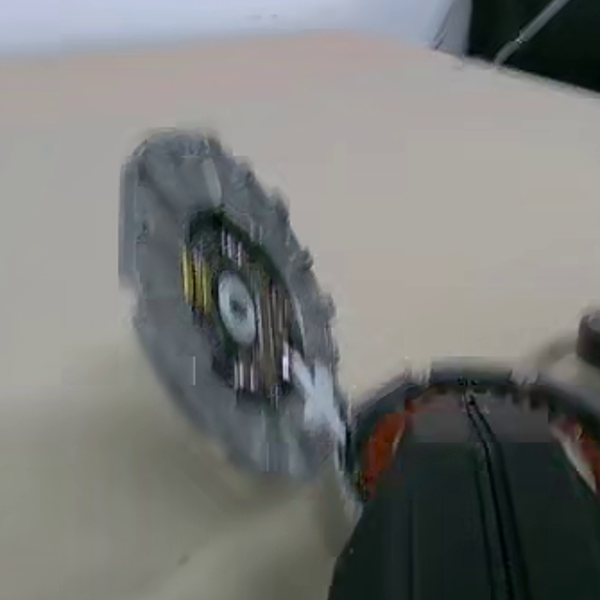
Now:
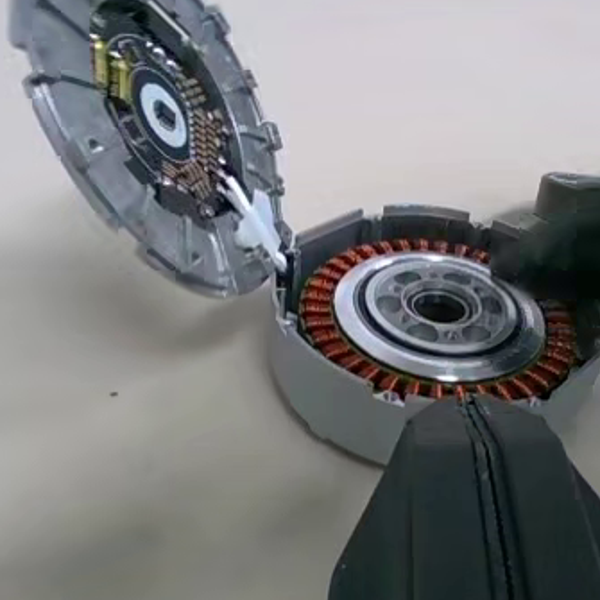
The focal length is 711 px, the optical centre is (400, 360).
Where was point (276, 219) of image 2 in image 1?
[334, 390]
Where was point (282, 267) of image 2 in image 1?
[342, 441]
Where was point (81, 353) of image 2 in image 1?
[150, 523]
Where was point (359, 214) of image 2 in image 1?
[406, 376]
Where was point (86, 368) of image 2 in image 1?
[155, 538]
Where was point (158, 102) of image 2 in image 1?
[232, 297]
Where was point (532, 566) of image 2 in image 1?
on the gripper
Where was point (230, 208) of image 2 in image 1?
[295, 390]
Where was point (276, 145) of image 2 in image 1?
[331, 316]
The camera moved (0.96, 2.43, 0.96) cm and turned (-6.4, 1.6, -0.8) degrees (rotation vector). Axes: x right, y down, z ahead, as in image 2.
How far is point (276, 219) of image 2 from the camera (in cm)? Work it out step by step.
In image 1: (334, 390)
Lens distortion: small
Without the rotation = (334, 390) rotated by (6.4, -1.6, 0.8) degrees = (314, 309)
Disparity in y = 309 - 219 = 90 px
Pixels from centre = 309 - 360 = -51 px
Depth = (focal length * move down - pixels from centre * move ahead) / disparity = (711 * 2.43 - (-51) * 0.96) / 90 = (1727.73 - (-48.96)) / 90 = 1776.69 / 90 = 19.7 cm
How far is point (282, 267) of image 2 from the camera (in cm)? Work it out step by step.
In image 1: (342, 441)
Lens distortion: small
Without the rotation = (342, 441) rotated by (6.4, -1.6, 0.8) degrees = (322, 360)
Disparity in y = 360 - 267 = 93 px
Pixels from centre = 360 - 360 = 0 px
Depth = (focal length * move down - pixels from centre * move ahead) / disparity = (711 * 2.43 - 0 * 0.96) / 93 = (1727.73 - 0) / 93 = 1727.73 / 93 = 18.6 cm
